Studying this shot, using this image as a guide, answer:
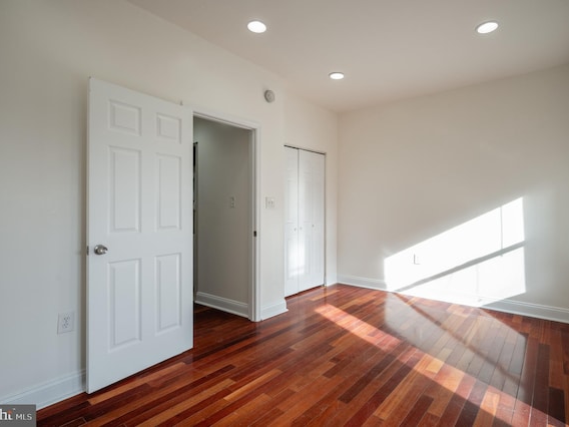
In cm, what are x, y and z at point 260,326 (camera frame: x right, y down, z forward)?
(-23, 112, 335)

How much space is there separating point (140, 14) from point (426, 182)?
11.7 ft

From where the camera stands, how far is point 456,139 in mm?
4079

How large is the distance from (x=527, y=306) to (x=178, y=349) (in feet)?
11.8

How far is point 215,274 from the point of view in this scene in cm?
395

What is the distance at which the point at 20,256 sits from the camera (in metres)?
1.94

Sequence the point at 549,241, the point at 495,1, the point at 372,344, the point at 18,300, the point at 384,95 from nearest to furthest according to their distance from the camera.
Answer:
1. the point at 18,300
2. the point at 495,1
3. the point at 372,344
4. the point at 549,241
5. the point at 384,95

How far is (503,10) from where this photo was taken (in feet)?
8.14

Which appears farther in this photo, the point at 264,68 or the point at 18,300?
the point at 264,68

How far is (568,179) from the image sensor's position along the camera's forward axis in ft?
11.2

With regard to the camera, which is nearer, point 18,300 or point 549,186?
point 18,300

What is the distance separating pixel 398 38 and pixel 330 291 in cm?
318

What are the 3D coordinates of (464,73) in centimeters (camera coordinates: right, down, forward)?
(195, -151, 363)

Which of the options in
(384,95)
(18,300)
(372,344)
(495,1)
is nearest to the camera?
(18,300)

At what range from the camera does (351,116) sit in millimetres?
5011

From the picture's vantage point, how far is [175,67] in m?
2.74

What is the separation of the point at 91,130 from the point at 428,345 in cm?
303

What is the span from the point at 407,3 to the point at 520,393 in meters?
2.73

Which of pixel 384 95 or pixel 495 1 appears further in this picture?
pixel 384 95

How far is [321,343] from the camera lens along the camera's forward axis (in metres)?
2.92

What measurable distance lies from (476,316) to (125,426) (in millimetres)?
3432

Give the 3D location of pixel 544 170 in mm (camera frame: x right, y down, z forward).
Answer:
(2738, -449, 3528)

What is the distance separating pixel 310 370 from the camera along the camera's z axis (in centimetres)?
244
